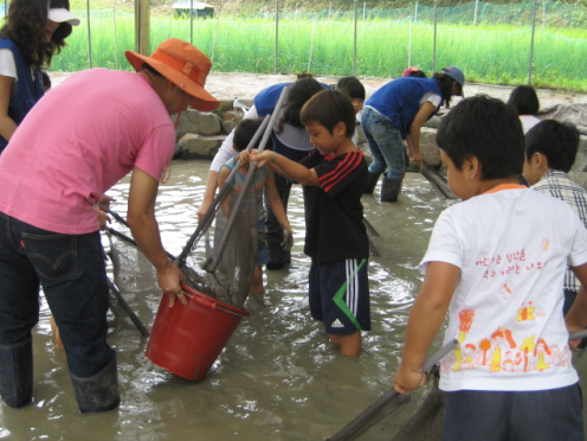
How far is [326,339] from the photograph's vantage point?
149 inches

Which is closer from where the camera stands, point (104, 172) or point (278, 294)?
point (104, 172)

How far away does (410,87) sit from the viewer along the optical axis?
6.31 m

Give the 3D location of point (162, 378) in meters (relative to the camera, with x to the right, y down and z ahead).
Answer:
(-0.61, 0.74, 3.29)

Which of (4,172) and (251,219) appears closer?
(4,172)

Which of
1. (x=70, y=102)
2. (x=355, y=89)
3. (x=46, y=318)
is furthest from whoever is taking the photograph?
(x=355, y=89)

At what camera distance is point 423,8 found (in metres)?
13.5

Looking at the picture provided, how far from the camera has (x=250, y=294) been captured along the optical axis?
4.31 meters

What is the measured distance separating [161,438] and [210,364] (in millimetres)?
470

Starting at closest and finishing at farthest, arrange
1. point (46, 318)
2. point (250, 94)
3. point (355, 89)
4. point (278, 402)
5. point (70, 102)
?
point (70, 102) < point (278, 402) < point (46, 318) < point (355, 89) < point (250, 94)

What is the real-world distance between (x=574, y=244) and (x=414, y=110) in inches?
184

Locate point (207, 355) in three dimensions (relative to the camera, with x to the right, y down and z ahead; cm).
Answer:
(-38, 59, 311)

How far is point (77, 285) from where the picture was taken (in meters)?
2.65

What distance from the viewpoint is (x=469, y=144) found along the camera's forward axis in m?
1.87

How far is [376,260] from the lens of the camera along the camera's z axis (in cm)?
527

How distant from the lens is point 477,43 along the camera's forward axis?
41.0 feet

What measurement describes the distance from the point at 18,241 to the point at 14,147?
0.34m

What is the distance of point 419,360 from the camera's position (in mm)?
1834

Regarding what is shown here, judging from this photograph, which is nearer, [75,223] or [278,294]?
[75,223]

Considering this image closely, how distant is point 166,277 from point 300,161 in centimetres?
128

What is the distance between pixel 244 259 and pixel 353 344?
71 cm

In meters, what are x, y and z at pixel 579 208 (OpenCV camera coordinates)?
(1.12, -0.05, 2.75)

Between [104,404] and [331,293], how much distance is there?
1153 mm
